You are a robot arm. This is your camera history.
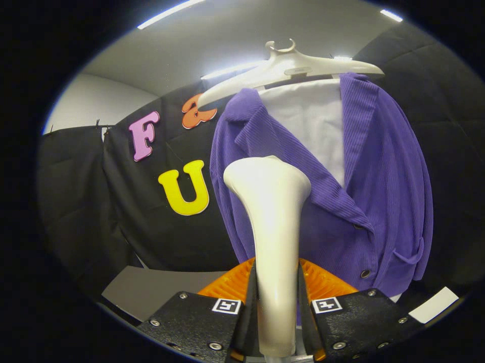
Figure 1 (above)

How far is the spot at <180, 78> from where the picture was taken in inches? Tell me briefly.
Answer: 77.7 inches or so.
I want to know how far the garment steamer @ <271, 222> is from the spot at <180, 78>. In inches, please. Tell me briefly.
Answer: I'd say 112.7 inches.
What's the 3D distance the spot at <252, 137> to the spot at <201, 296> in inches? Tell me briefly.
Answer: Roughly 7.8 inches in a straight line.
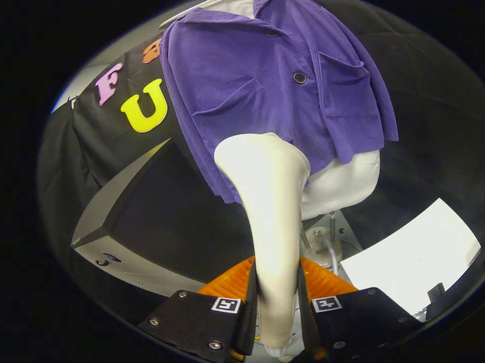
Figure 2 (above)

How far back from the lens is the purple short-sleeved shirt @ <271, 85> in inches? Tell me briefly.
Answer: I'd say 8.7 inches.
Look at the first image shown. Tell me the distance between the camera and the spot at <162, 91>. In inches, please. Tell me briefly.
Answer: Somewhere near 85.7 inches.
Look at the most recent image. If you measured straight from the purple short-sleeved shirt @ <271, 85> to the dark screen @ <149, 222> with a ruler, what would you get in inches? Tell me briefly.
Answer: About 12.4 inches, straight-line.
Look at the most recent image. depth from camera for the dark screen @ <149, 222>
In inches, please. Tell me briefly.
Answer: Close to 9.1 inches.
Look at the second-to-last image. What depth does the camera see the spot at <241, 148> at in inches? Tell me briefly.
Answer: Roughly 8.7 inches.
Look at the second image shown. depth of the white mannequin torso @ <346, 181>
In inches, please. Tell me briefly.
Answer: Roughly 11.3 inches from the viewpoint.
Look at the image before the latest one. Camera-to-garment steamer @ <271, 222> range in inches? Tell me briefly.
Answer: I'd estimate 4.6 inches.
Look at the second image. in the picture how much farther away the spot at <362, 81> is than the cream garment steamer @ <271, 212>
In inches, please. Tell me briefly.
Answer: 2.1 inches farther.
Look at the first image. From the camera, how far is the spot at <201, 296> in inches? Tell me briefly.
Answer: About 2.6 inches from the camera.
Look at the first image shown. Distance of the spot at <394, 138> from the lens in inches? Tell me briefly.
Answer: That's 6.1 inches.
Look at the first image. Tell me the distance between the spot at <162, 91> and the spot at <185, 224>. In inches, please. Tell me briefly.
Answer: Looks like 103.8 inches.
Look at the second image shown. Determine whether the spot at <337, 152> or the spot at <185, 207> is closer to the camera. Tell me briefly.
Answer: The spot at <337, 152> sits closer.
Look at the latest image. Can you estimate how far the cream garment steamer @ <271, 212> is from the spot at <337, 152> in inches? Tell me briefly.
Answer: 7.8 inches or so.
